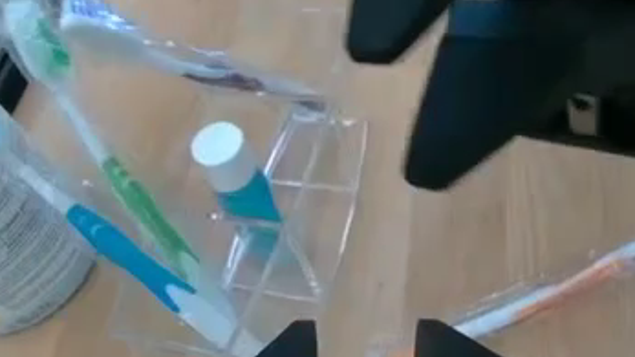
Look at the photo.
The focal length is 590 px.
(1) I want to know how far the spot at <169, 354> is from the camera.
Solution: About 30.1cm
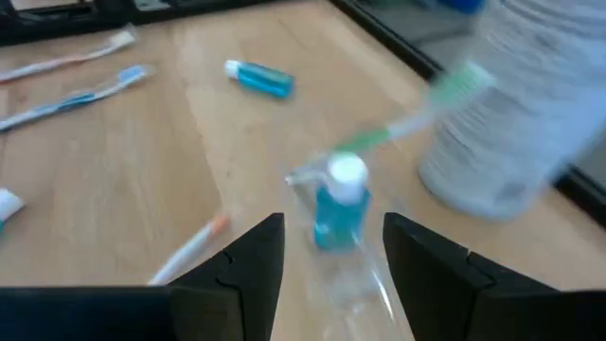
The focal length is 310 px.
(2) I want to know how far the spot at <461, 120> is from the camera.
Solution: About 22.7cm
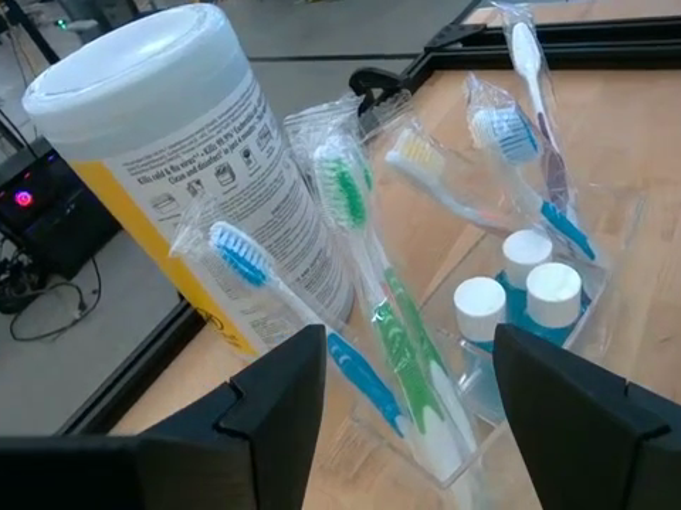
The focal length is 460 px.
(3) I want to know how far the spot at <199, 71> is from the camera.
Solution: About 20.6cm
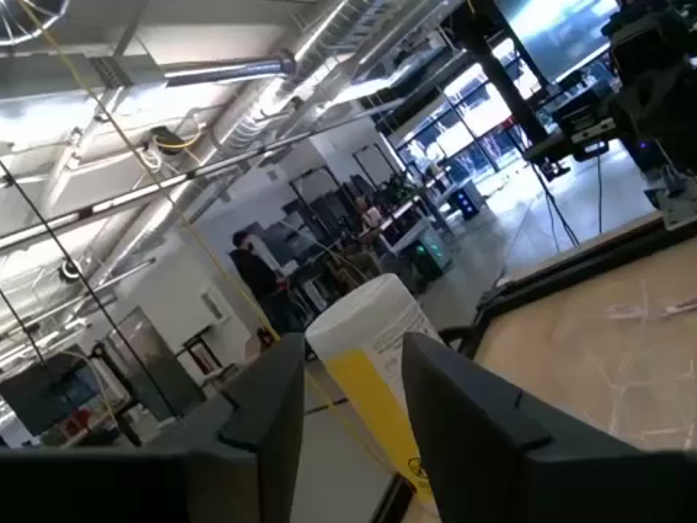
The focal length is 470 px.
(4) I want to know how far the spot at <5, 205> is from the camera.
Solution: About 348.2cm
